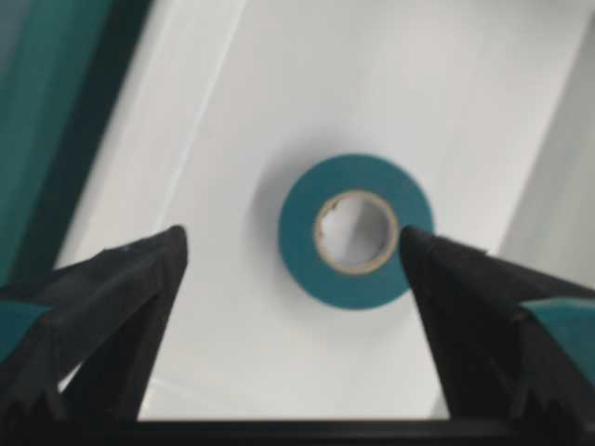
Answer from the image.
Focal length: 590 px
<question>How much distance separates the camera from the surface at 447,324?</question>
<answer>Approximately 0.138 metres.</answer>
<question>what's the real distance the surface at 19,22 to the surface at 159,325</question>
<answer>Looks like 0.213 metres.</answer>
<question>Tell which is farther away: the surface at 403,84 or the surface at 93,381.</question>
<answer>The surface at 403,84 lies farther out.</answer>
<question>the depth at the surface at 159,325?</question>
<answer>About 0.145 metres from the camera.</answer>
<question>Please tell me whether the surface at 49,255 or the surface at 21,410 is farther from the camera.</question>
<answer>That would be the surface at 49,255.</answer>
